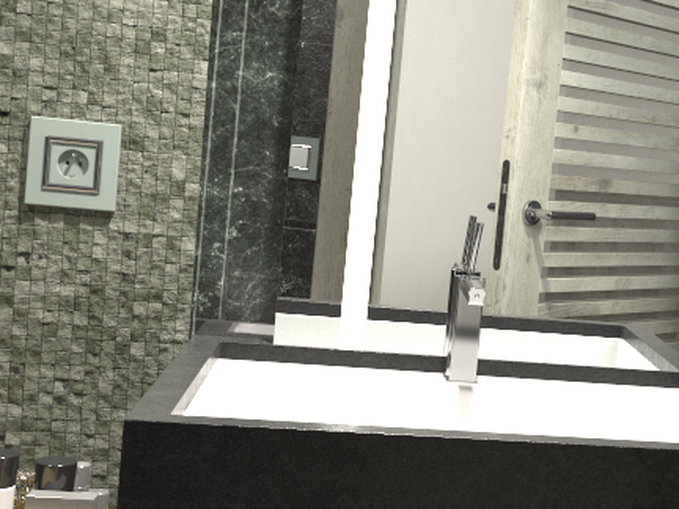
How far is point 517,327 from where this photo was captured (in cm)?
216

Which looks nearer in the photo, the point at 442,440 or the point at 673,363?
the point at 442,440

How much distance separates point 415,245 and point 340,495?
63 cm

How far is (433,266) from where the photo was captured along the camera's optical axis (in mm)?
2151

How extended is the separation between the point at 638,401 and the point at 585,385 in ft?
0.39

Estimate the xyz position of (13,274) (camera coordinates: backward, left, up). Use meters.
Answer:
(-2.21, 0.46, -0.03)

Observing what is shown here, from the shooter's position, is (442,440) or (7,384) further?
(7,384)

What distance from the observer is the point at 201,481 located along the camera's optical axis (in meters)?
1.61

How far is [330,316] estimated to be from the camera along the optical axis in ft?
7.09

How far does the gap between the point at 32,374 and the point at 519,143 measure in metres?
0.80

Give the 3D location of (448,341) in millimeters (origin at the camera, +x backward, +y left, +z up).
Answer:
(-2115, -162, -132)

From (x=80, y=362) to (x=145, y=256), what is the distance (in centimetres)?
18

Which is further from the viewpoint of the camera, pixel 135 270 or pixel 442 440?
pixel 135 270

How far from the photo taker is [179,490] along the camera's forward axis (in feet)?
5.27

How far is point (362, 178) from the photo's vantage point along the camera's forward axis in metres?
2.14

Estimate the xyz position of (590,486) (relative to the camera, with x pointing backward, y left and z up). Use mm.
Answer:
(-1598, -287, -273)

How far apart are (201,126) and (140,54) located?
135mm

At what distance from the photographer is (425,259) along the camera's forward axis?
2.15m

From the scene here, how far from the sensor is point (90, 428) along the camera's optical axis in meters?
2.23

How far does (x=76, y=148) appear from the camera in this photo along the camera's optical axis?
2.18 m

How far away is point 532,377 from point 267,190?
0.49m
